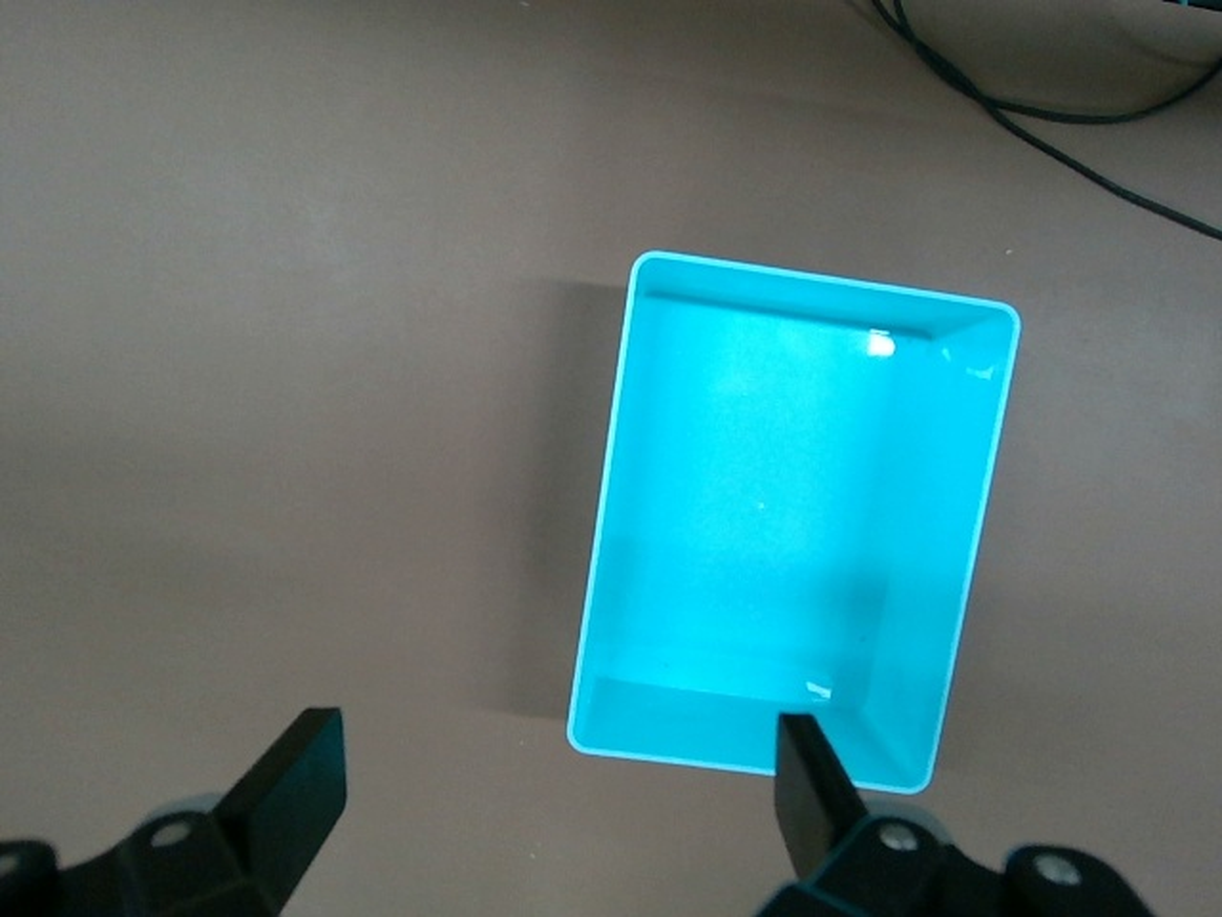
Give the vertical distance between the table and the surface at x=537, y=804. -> 0.000 metres
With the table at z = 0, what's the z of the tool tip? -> 0.399 metres
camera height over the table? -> 0.556 metres
